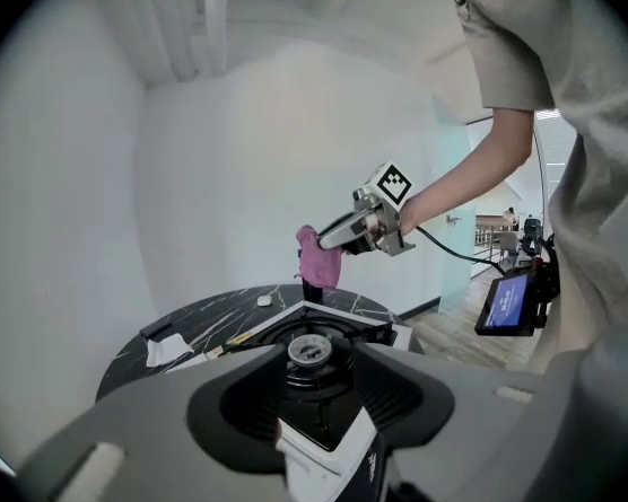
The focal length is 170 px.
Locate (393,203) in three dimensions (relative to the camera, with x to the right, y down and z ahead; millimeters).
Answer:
(127, -78, 254)

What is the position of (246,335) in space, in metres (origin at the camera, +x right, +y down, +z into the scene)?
(-0.128, 0.159, 0.289)

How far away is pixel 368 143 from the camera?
108.9cm

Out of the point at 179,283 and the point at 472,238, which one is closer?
the point at 179,283

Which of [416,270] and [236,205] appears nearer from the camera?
[236,205]

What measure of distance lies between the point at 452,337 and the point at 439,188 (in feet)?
5.243

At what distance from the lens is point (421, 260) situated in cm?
143.0

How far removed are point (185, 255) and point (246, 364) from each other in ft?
3.449

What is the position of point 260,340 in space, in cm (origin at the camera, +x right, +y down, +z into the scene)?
(-9.9, 16.1, 28.0)

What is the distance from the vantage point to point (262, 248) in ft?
3.269

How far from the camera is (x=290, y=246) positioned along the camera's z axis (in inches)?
41.14

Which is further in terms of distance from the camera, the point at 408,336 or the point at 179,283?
the point at 179,283

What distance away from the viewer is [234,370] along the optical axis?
0.066 meters

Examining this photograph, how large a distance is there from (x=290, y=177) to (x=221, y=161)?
41.3 cm

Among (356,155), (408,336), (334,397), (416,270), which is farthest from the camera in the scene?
(416,270)

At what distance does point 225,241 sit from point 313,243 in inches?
32.03

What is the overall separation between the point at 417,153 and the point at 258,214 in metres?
1.378

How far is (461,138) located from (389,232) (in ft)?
7.560

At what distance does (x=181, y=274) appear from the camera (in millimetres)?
853

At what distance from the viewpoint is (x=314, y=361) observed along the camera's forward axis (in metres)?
0.229

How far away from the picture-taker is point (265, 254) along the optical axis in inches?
39.64

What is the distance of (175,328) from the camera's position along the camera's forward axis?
42.3 centimetres

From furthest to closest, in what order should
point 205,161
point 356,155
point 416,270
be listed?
1. point 416,270
2. point 356,155
3. point 205,161
